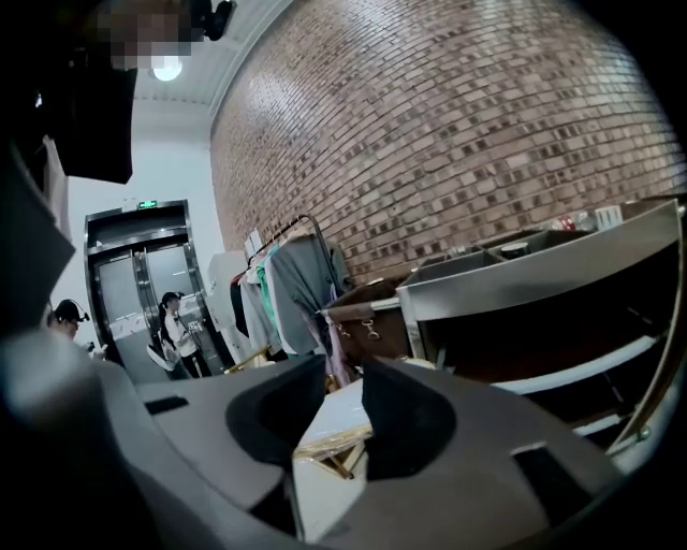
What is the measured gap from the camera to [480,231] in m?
0.570

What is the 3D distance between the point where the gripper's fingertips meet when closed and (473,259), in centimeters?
48.7

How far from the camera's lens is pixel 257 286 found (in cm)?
117.1

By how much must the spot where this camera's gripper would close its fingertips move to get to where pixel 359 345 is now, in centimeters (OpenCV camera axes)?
(4.9, 16.0, 34.8)

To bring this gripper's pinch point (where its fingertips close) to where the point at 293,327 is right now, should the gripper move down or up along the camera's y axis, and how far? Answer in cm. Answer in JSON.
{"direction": "down", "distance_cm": 19.6}

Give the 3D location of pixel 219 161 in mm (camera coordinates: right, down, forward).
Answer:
(-2289, -2037, 2184)

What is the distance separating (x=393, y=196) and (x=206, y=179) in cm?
392.7

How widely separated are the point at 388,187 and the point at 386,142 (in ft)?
0.813

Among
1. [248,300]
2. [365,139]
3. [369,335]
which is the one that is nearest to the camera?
[369,335]

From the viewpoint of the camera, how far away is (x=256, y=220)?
5.368ft

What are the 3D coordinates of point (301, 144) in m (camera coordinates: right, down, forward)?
(-0.328, -0.969, 1.017)

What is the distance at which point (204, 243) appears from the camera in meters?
2.417

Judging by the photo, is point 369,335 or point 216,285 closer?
point 369,335

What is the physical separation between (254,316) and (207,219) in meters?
2.746

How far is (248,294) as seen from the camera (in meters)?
1.113

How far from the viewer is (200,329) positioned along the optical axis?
222.4 cm

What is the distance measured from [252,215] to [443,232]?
6.120 feet

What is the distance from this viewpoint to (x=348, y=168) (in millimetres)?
859

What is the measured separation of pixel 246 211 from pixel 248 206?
0.094 m

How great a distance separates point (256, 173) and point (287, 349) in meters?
1.752

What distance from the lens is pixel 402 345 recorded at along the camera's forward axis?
37.0 cm

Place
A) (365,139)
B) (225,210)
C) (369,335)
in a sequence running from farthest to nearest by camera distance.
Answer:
(225,210) > (365,139) > (369,335)

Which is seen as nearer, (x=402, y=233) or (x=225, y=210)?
(x=402, y=233)

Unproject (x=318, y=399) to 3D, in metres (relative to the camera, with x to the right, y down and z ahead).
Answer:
(-0.016, 0.078, 0.086)

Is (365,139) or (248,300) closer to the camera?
(365,139)

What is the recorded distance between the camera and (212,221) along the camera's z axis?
100.35 inches

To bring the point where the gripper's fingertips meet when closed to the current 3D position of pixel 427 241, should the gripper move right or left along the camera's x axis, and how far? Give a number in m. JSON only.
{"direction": "right", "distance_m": 0.401}
